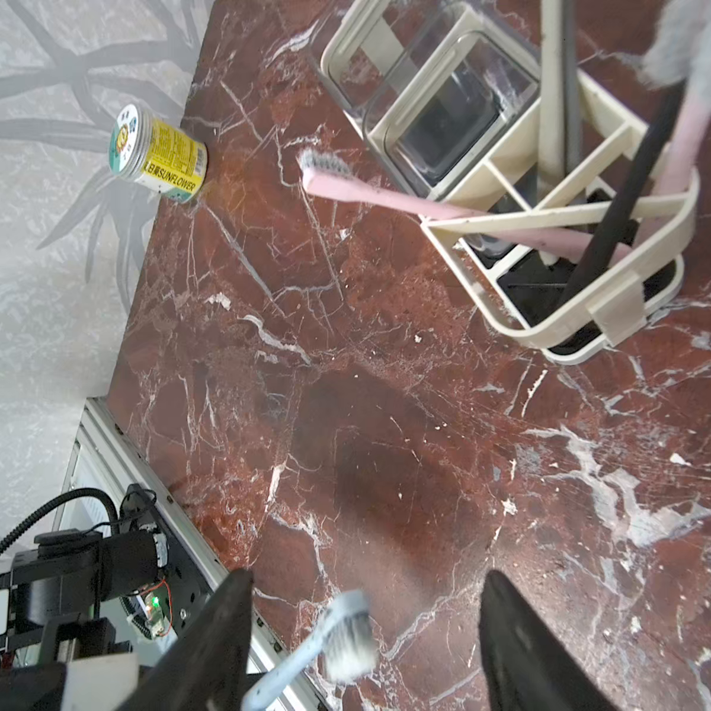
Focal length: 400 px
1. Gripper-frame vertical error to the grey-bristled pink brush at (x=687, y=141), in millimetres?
Up by 88 mm
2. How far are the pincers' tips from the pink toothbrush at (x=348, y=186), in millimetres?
Approx. 134 mm
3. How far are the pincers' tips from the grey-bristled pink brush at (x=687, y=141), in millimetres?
Approx. 139 mm
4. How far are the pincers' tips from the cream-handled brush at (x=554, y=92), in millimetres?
Approx. 168 mm
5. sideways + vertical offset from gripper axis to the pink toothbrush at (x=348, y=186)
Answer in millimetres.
Left by 7 mm / up by 73 mm
